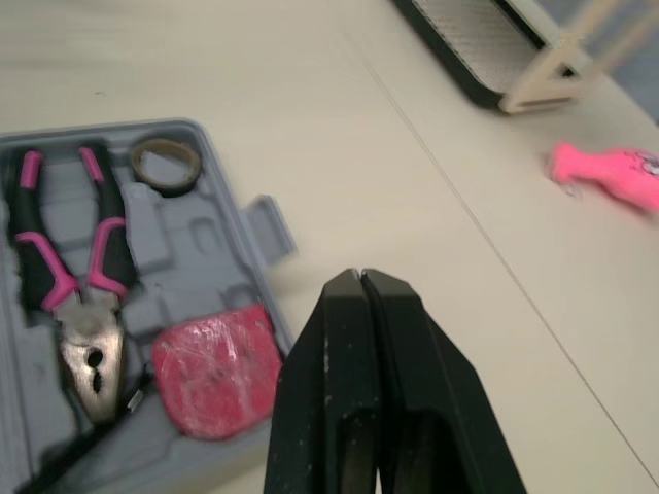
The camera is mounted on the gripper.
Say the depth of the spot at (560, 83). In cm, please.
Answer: 41.6 cm
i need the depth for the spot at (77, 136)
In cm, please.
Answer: 23.7 cm
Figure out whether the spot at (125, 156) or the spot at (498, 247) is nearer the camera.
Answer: the spot at (125, 156)
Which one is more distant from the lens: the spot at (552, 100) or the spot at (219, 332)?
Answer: the spot at (552, 100)
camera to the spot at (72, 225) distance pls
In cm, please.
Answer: 22.2 cm
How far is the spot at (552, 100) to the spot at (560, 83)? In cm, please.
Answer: 2.4 cm
